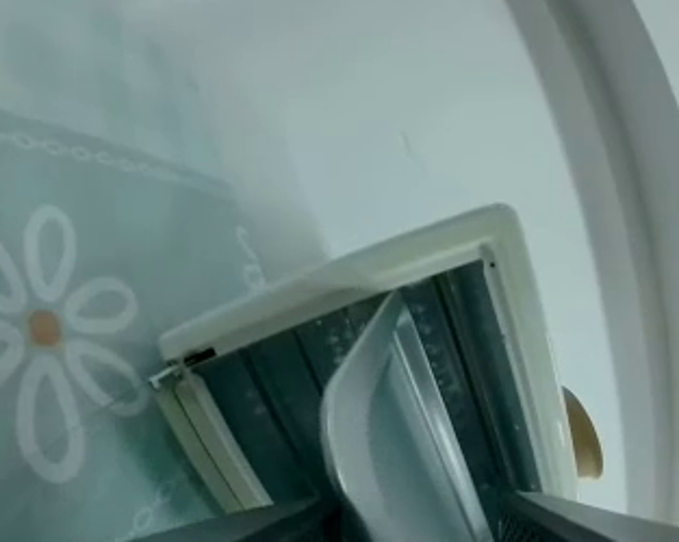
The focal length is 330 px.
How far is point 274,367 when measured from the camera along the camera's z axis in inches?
8.93

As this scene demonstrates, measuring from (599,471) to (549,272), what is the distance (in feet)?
1.245

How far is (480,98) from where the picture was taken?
0.523 metres

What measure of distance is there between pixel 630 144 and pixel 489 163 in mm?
291

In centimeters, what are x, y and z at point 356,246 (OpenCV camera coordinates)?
(2.8, -4.2, 55.8)

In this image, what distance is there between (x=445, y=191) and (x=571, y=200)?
235 millimetres

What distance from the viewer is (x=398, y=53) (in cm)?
54.7

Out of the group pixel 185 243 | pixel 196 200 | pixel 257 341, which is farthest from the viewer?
pixel 196 200

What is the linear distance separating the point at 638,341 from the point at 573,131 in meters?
0.441

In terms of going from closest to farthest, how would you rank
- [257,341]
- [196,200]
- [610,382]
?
[257,341] → [196,200] → [610,382]

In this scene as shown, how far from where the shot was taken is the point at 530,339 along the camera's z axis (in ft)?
0.536

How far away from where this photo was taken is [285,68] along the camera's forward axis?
1.903ft

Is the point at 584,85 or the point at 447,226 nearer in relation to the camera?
the point at 447,226

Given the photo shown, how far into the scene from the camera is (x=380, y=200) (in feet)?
1.816

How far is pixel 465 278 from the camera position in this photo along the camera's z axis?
0.622 feet

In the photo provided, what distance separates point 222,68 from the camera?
0.599 metres

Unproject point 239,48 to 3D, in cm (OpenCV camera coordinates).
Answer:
(-20.3, -41.9, 59.5)

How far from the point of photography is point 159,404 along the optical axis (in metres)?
0.207

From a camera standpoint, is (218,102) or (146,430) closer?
(146,430)

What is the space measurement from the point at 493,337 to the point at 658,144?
1.823ft

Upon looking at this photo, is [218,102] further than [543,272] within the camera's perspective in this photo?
Yes

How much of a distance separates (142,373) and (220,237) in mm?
223

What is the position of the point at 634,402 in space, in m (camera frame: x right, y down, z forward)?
(0.607, 0.261, 0.467)
